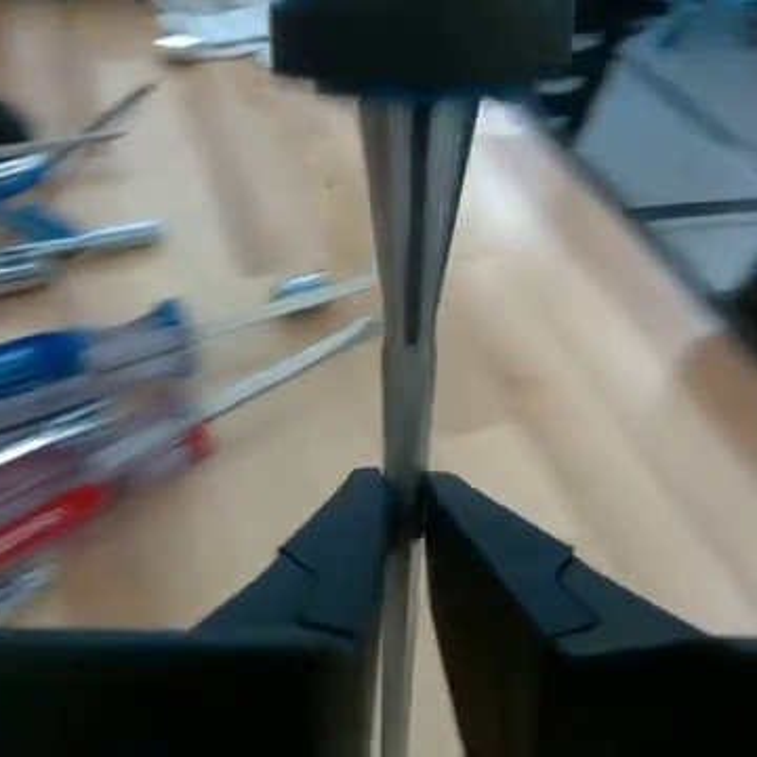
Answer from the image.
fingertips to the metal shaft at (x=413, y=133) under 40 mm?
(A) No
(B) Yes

(A) No

